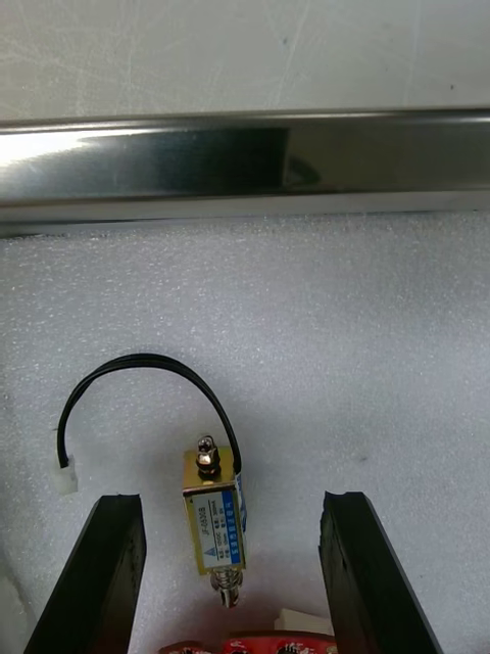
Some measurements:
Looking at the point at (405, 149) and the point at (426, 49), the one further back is the point at (426, 49).
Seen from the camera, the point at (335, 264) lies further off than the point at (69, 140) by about 3.7 centimeters.
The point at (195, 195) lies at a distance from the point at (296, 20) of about 4.9 centimeters.
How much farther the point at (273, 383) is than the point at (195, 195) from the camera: 4.3 centimeters.
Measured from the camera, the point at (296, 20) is 8.1 centimeters away.
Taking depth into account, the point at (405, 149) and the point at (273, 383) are 6.5 centimeters apart.
